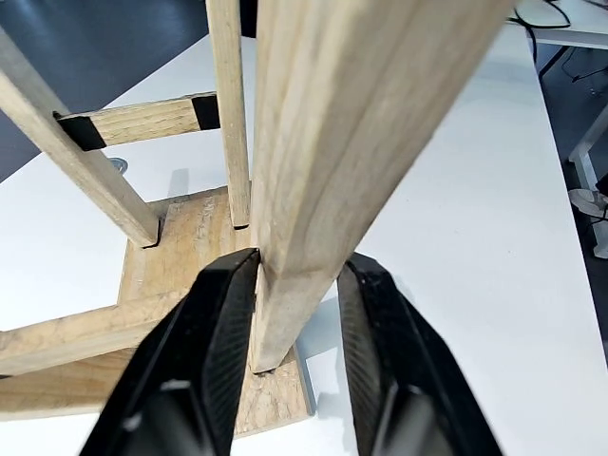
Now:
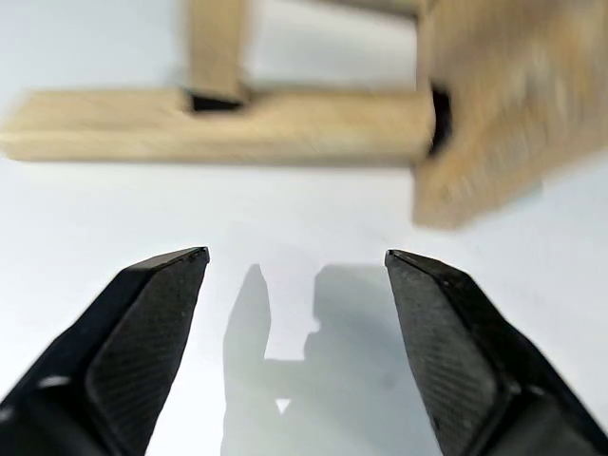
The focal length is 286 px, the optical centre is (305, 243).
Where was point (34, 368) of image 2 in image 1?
on the gripper
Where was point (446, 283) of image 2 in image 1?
on the gripper
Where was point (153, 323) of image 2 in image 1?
on the gripper
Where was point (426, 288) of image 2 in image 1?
on the gripper
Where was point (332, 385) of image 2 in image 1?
out of view
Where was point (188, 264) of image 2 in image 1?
on the gripper
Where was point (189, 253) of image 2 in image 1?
on the gripper
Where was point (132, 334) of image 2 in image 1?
on the gripper
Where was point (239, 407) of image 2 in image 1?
out of view
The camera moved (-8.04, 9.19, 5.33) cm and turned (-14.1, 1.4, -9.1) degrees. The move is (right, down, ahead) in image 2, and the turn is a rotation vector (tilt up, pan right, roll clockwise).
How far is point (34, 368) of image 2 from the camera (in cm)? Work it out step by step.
Same point in image 1: it moves with the camera, so can't triangulate
Estimated depth: about 5.2 cm
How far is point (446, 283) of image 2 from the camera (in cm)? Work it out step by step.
Same point in image 1: it moves with the camera, so can't triangulate
Estimated depth: about 6.7 cm
